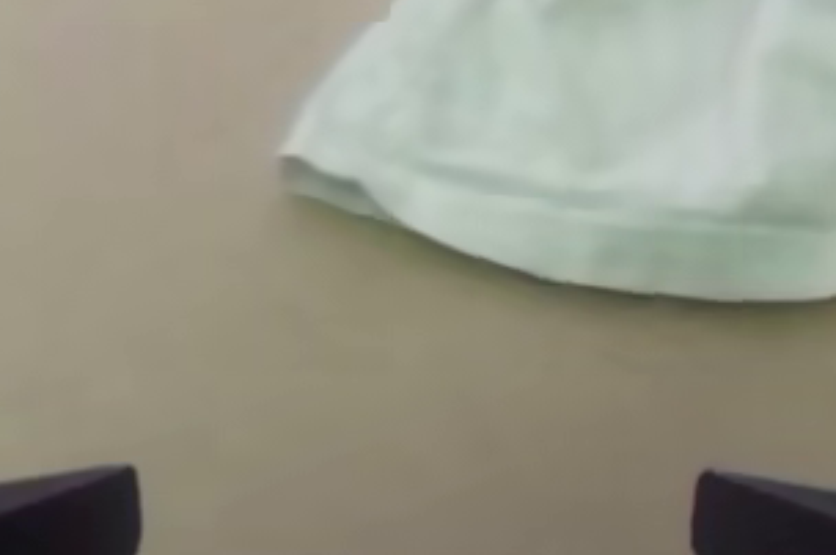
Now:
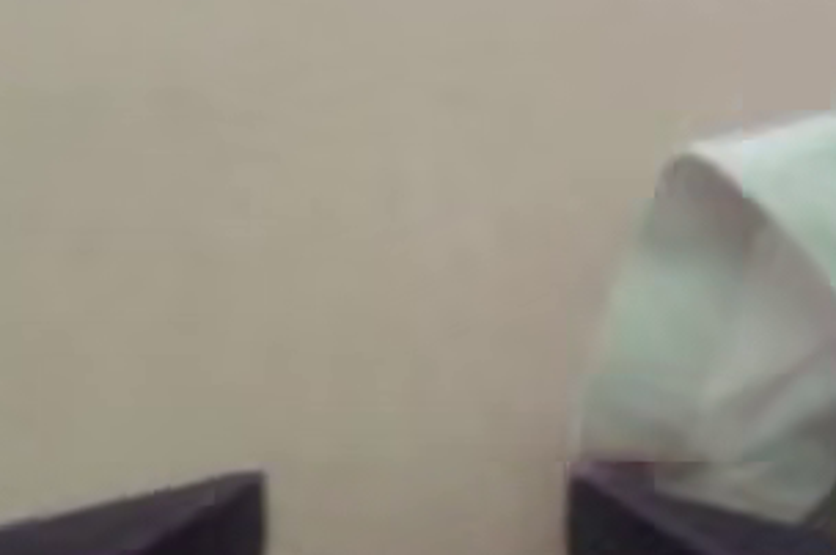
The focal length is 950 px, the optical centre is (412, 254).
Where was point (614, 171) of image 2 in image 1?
[45, 77]
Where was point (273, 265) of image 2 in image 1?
out of view
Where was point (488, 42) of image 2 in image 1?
out of view
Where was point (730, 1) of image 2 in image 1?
out of view
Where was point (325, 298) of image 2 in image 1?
out of view
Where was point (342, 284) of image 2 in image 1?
out of view
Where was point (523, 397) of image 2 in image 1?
out of view
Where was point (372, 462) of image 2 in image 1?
out of view
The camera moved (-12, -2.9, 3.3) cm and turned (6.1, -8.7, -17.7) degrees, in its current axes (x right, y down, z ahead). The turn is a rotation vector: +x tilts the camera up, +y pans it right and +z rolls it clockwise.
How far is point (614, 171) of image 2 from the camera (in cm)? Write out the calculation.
Match in image 1: (45, 77)
Lens distortion: too large to triangulate
Depth by eye ≈ 28.5 cm
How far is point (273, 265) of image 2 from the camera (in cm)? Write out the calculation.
Match in image 1: out of view, so can't triangulate
Depth by eye ≈ 24.9 cm
